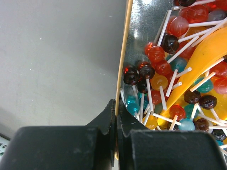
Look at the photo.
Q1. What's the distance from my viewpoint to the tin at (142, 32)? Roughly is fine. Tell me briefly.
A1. It's 13 cm away.

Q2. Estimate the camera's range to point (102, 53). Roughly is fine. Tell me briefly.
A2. Looks like 17 cm.

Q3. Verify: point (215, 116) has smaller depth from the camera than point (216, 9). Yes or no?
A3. no

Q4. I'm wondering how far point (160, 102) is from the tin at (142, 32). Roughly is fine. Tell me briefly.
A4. About 7 cm, straight-line.

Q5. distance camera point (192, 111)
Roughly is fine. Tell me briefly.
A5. 13 cm from the camera.

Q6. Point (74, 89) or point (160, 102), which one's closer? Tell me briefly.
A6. point (160, 102)

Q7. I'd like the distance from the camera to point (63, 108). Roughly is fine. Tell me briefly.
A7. It's about 22 cm away.

